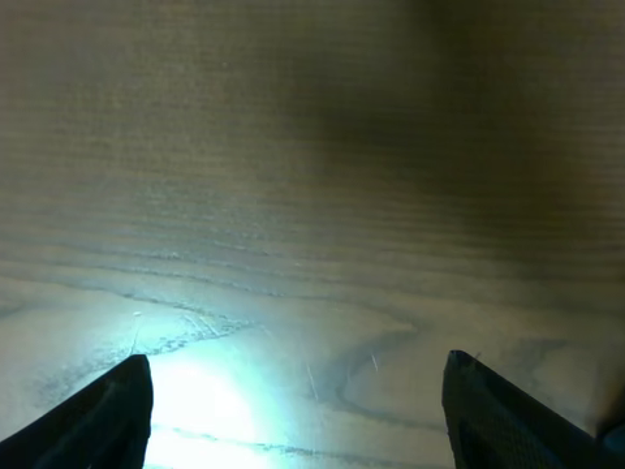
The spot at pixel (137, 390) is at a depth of 3 in.
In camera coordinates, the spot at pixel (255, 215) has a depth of 8 in.
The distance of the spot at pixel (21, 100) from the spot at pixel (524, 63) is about 10 in.
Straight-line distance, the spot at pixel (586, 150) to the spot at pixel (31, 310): 11 in.
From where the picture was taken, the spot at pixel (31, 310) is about 8 in away.
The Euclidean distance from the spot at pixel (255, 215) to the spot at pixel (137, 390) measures 5 in.
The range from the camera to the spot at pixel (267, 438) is 8 in.
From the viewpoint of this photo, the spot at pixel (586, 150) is 9 in away.
